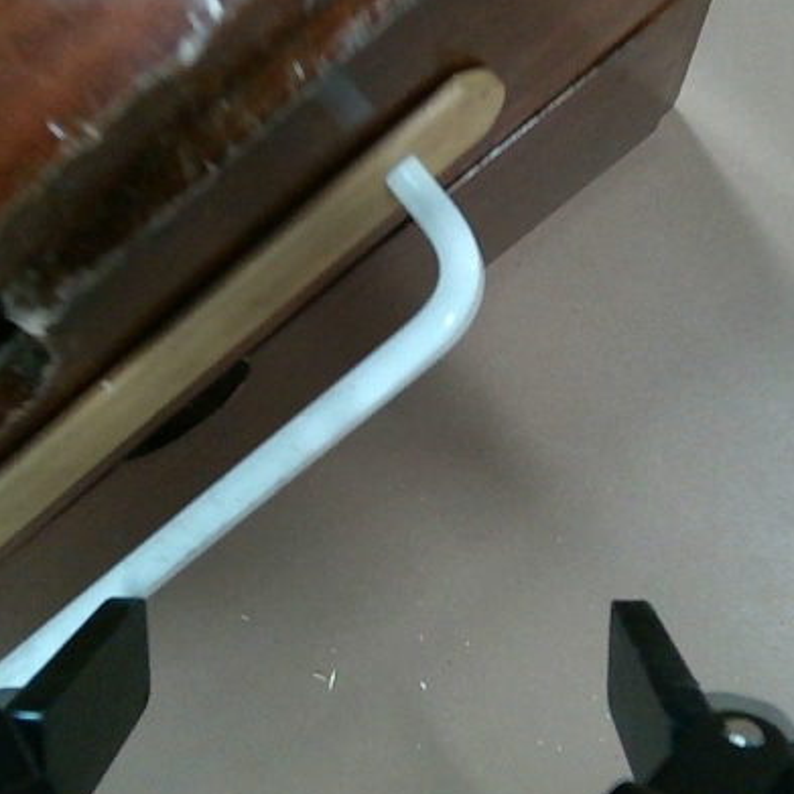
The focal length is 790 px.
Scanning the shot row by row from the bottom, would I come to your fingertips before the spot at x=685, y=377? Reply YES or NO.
YES
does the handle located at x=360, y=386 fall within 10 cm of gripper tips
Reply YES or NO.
YES
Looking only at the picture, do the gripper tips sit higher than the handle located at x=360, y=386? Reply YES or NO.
NO
